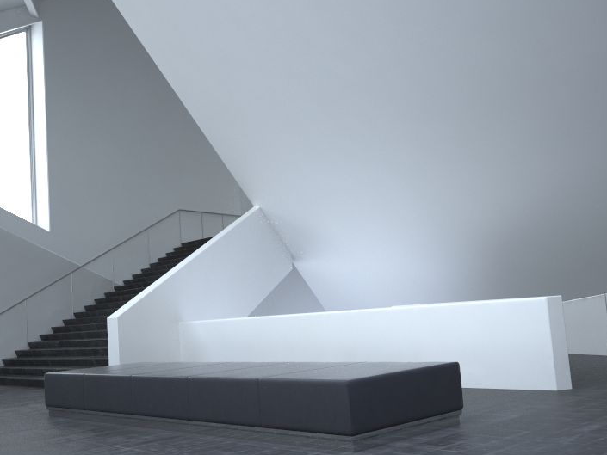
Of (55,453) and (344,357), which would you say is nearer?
(55,453)

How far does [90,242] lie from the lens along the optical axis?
21.6 m

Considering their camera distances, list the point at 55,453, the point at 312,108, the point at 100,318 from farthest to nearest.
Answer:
1. the point at 100,318
2. the point at 312,108
3. the point at 55,453

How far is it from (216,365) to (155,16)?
7.45m

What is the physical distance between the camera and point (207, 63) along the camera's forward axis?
46.8 ft

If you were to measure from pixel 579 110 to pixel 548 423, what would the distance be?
4581 mm

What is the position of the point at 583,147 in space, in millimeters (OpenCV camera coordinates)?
(3763, -1077, 10188)

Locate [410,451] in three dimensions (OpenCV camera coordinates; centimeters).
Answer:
(83, 175, 597)

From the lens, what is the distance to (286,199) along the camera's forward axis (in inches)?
683

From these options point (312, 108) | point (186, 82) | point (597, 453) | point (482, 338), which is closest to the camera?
point (597, 453)

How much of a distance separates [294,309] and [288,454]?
19331mm

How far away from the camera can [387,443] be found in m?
6.36

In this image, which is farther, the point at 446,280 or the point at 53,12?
the point at 53,12

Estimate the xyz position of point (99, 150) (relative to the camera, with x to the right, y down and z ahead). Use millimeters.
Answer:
(-5936, -2257, 22301)

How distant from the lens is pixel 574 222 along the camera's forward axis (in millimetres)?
11682

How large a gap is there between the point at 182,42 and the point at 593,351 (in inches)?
362

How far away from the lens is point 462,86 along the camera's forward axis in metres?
10.6

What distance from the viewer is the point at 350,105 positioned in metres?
12.6

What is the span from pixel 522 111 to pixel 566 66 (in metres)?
1.20

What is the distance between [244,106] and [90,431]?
791 centimetres

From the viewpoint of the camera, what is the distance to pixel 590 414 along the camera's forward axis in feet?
23.1

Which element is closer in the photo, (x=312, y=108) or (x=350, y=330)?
(x=350, y=330)

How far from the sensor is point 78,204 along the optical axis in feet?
70.2
